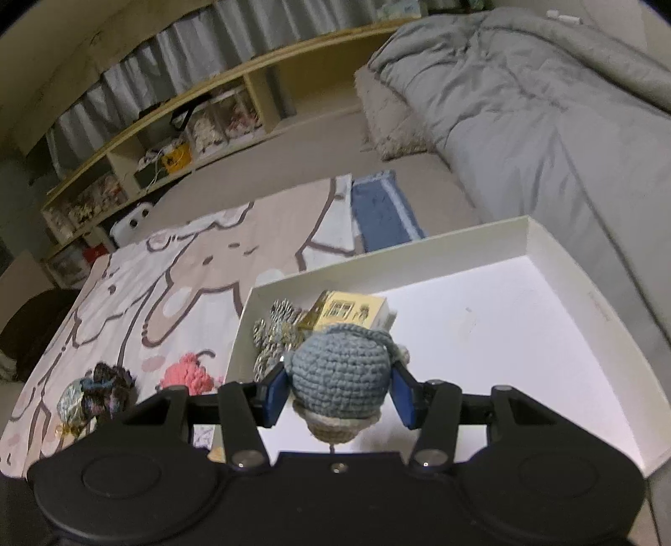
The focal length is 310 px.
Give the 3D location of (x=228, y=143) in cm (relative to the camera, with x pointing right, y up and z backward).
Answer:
(-44.5, 58.2, -106.4)

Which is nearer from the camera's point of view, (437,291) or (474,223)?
(437,291)

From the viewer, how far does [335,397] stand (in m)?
0.112

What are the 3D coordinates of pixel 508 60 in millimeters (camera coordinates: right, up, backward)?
(313, 438, -405)

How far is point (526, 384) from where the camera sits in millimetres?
208

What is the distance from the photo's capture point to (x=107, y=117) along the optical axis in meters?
1.082

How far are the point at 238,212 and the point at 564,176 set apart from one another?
0.556 metres

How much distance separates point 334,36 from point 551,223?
3.029 feet

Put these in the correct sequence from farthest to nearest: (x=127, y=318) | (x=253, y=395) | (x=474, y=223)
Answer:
(x=127, y=318) → (x=474, y=223) → (x=253, y=395)

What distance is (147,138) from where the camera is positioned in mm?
1145

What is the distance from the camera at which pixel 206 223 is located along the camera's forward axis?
60.6 cm

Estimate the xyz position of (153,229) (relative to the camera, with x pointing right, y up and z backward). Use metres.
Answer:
(-0.529, 0.176, -0.744)

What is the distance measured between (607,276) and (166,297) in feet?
1.889

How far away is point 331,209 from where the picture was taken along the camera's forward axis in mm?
470

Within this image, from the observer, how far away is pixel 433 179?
1.744 feet

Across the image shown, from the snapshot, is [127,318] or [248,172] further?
[248,172]

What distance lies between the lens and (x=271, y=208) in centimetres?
55.0

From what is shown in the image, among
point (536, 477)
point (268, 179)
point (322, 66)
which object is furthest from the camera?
point (322, 66)

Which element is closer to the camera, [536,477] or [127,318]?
[536,477]

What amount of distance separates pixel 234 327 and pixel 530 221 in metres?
0.357

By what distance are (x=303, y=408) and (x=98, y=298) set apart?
0.662 metres

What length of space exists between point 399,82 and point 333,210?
1.215ft

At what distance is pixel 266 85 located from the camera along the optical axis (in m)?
1.017
